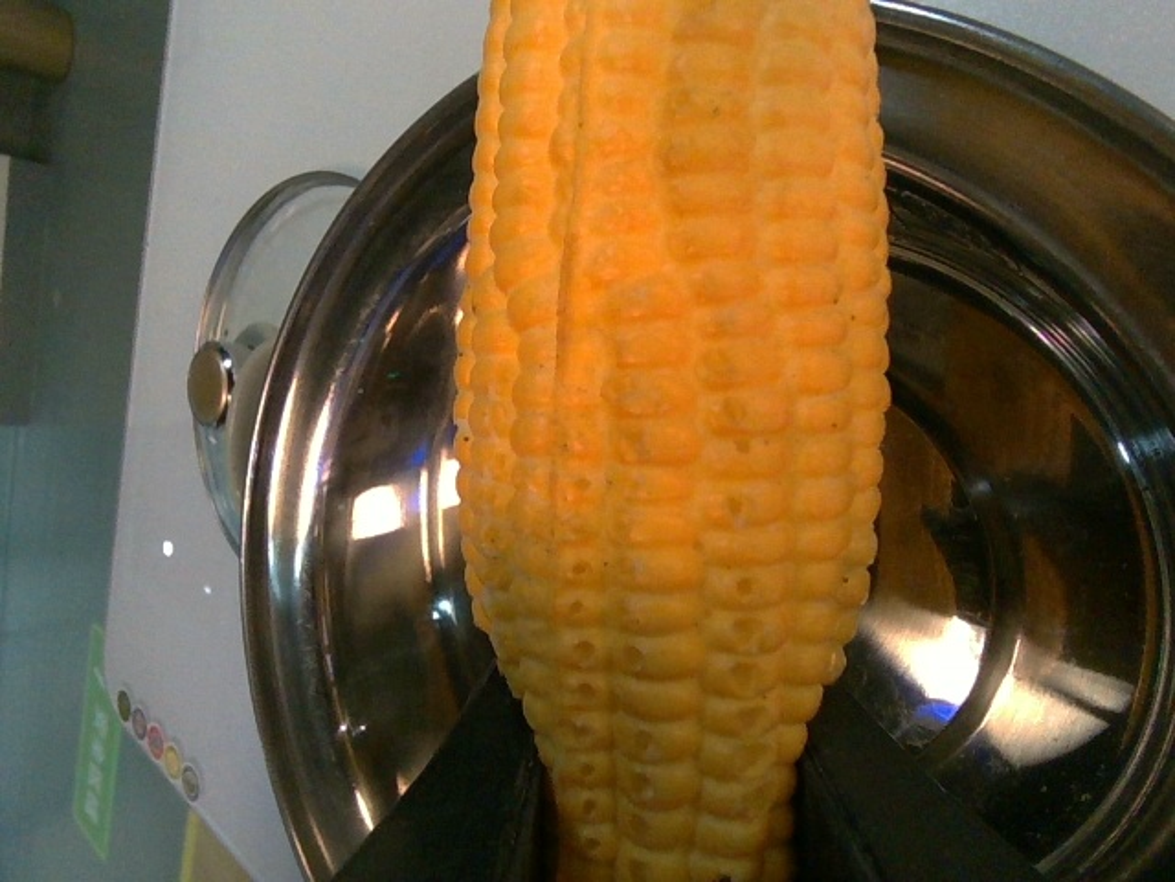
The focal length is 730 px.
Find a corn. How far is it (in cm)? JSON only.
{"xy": [671, 368], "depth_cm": 6.3}
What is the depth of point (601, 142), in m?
0.065
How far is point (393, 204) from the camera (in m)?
0.175
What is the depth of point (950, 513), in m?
0.185
